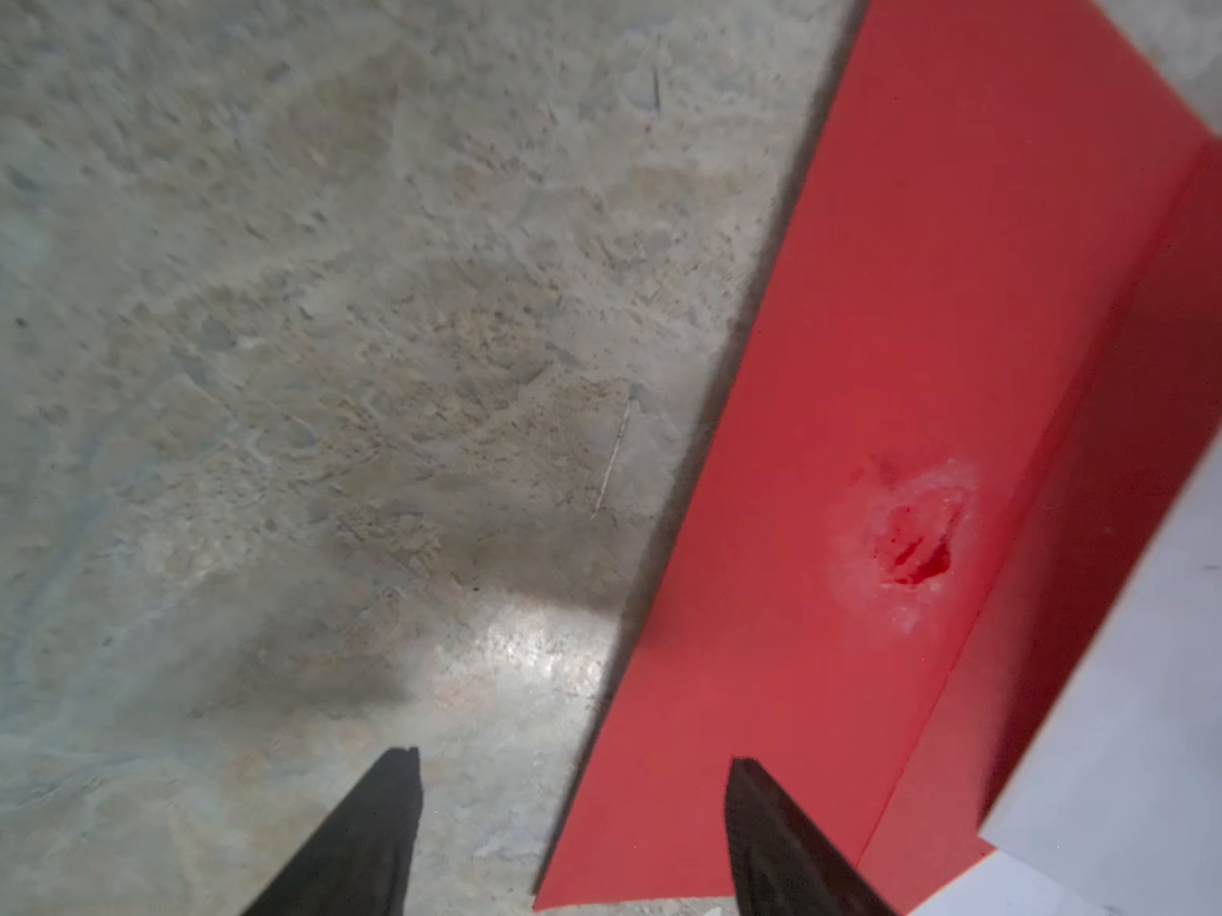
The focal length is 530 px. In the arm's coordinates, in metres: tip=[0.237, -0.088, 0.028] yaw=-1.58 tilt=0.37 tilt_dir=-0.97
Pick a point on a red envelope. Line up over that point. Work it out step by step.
Red envelope: at (1032, 300)
Where the gripper would land: (533, 688)
Offset right in the picture ≈ 0.120 m
Offset up in the picture ≈ 0.077 m
Picture right, in the arm's axes = (cos(yaw), sin(yaw)) = (cos(-1.58), sin(-1.58)) = (-0.009, -1.000)
Picture up, in the arm's axes = (-sin(yaw), cos(yaw)) = (1.000, -0.009)
Move = offset right × picture right + offset up × picture up = 0.120 × (-0.009, -1.000) + 0.077 × (1.000, -0.009) = (0.076, -0.121) m
Goal = tip + move = (0.237, -0.088) + (0.076, -0.121) = (0.313, -0.209) m
Length of the move = √(0.076² + (-0.121)²) = 0.143 m
Lined up to begin with (within 0.02 m)? 0.143 ≥ 0.02, so no
